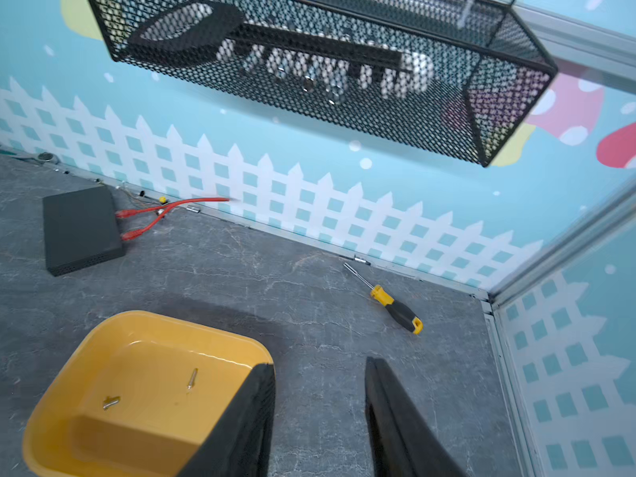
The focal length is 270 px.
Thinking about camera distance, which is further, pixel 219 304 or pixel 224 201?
pixel 224 201

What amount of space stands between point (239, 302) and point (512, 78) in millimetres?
463

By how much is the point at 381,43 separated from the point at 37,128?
72.5cm

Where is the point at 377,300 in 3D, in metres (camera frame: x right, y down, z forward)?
(0.119, 0.114, 0.533)

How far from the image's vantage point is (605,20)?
27.7 centimetres

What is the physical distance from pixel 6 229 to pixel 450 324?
0.841 metres

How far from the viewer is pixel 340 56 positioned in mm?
243

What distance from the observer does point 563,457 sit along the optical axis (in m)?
0.439

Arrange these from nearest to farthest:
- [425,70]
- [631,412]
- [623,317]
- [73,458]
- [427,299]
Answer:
[425,70], [73,458], [631,412], [623,317], [427,299]

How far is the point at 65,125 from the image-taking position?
54.5 centimetres

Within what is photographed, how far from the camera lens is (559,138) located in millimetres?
387

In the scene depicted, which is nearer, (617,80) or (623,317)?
(617,80)

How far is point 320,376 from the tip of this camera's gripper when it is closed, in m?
0.376

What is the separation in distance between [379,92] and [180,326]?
0.379 meters

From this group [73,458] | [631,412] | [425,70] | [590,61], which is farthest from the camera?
[631,412]

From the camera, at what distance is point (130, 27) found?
23.9 cm

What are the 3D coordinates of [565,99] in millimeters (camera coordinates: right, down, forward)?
(335, -175, 352)

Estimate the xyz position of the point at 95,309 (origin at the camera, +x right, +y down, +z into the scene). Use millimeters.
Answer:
(-352, 104, 428)

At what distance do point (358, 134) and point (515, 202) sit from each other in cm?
30.6

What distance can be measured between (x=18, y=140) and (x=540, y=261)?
3.761ft

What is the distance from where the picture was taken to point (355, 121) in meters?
0.246

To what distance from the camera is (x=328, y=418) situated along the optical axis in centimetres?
40.5

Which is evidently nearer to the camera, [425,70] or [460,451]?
[425,70]

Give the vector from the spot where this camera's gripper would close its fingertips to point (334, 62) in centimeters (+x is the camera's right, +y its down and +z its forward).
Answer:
(1.4, -20.0, 14.6)

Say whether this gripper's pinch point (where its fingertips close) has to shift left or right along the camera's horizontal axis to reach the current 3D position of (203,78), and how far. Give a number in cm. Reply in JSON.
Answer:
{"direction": "left", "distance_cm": 11.1}

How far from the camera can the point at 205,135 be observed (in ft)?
1.655

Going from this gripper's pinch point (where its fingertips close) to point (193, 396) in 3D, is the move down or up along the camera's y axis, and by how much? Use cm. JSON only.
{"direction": "down", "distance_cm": 15.9}
